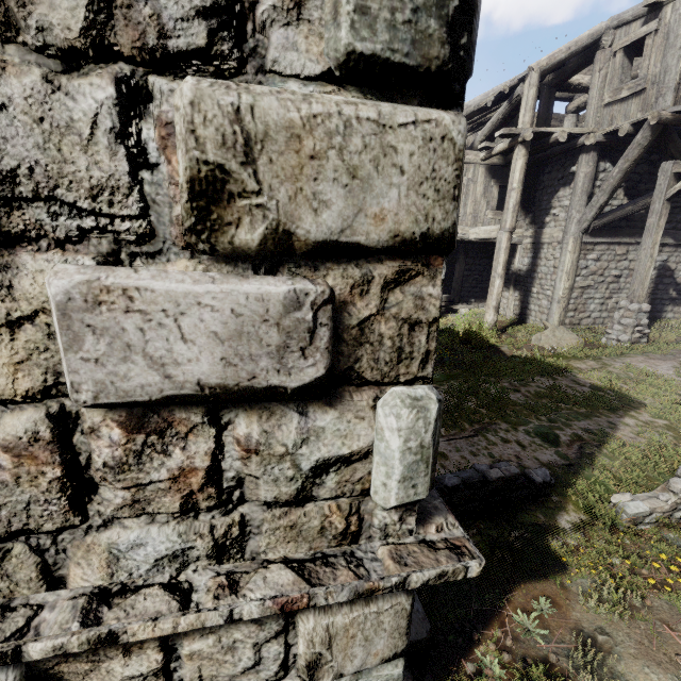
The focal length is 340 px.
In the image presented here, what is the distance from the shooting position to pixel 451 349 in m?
11.1

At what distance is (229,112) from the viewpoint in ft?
3.84

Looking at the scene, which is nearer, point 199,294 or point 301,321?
point 199,294

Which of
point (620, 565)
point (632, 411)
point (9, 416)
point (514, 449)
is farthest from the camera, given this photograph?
point (632, 411)

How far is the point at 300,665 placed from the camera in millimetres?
1994

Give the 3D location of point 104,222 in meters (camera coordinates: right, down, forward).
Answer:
(-0.85, -0.43, 1.23)

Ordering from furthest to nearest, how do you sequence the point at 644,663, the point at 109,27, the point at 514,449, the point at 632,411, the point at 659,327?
the point at 659,327 → the point at 632,411 → the point at 514,449 → the point at 644,663 → the point at 109,27

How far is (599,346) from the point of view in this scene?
9109 millimetres

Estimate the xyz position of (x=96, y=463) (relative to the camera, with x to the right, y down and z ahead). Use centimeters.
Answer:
(-105, 53, 146)

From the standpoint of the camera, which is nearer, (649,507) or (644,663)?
(644,663)

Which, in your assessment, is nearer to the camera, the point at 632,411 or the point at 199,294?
the point at 199,294

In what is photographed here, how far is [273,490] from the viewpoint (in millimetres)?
1681

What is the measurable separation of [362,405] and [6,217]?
1.54m

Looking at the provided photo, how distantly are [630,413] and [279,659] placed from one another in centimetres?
661

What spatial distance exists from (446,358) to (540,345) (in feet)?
9.12

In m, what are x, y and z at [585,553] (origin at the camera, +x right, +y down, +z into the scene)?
(2.73, 2.38, 3.79)

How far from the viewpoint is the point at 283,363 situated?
57.0 inches

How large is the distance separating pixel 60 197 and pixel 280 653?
254 centimetres

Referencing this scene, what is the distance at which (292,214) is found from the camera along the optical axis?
1.30 meters

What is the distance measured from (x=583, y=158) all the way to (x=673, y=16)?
3258mm

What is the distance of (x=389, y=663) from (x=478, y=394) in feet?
18.4

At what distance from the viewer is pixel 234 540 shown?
5.61 ft

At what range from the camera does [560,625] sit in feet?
10.4
